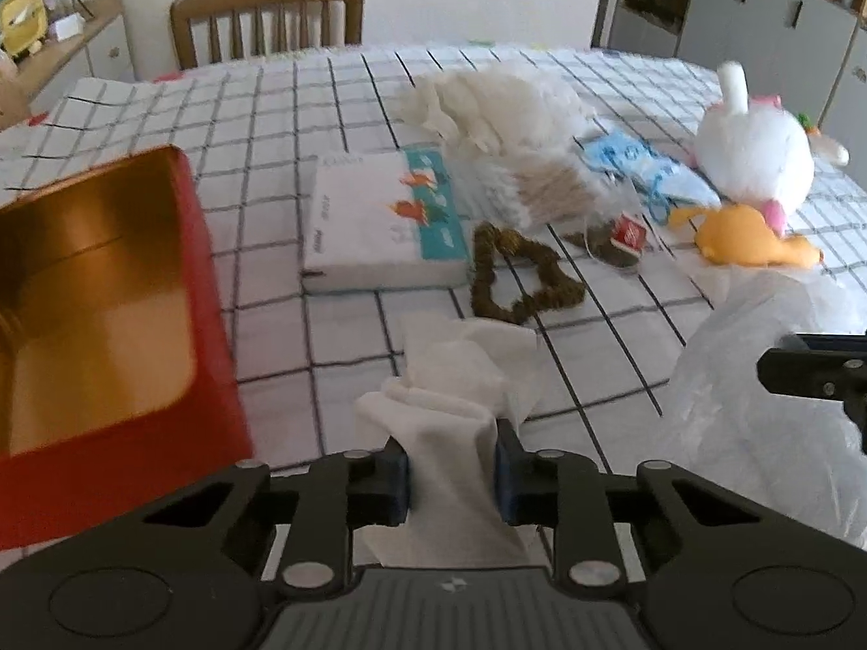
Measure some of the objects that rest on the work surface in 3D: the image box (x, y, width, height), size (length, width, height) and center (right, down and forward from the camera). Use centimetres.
- brown fuzzy ring: [471, 223, 115, 102], [5.8, 5.4, 2.0], [4.3, -2.6, 25.2] cm

